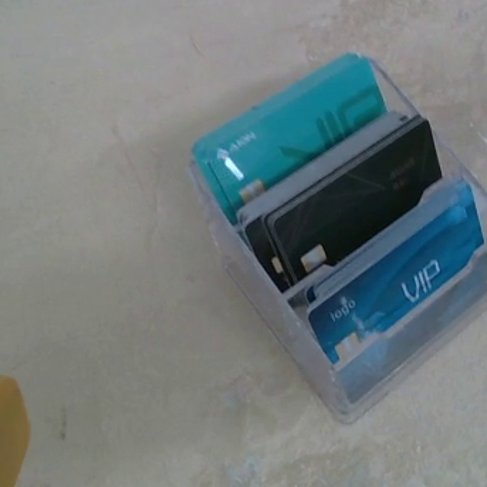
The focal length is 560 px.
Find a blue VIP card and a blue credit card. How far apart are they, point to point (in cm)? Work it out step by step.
Blue VIP card: at (247, 155), depth ≈ 23.2 cm
Blue credit card: at (394, 286), depth ≈ 23.2 cm
Difference across the image ≈ 8.2 cm
Depth difference = 23.2 - 23.2 = 0.0 cm
Total distance = √(difference across the image² + depth difference²) = √(8.2² + 0.0²) = 8.2 cm
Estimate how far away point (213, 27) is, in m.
0.35
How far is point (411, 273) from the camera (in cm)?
23.5
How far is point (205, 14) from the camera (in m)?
0.36
